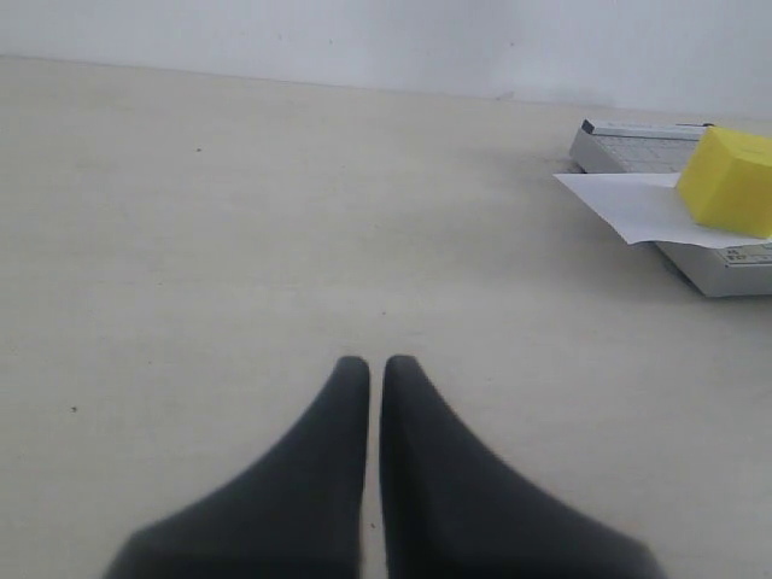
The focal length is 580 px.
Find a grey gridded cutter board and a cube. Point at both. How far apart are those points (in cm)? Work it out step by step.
Grey gridded cutter board: pixel (607, 147), depth ≈ 56.1 cm
Cube: pixel (725, 183), depth ≈ 44.9 cm
Gap in the image plane ≈ 6.8 cm
Depth gap = 56.1 - 44.9 = 11.2 cm
Total distance = sqrt(gap in the image plane^2 + depth gap^2) = sqrt(6.8^2 + 11.2^2) = 13.1 cm
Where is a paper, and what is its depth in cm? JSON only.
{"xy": [639, 204], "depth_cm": 47.9}
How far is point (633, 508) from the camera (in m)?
0.300
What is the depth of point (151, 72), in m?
0.612
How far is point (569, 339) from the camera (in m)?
0.392
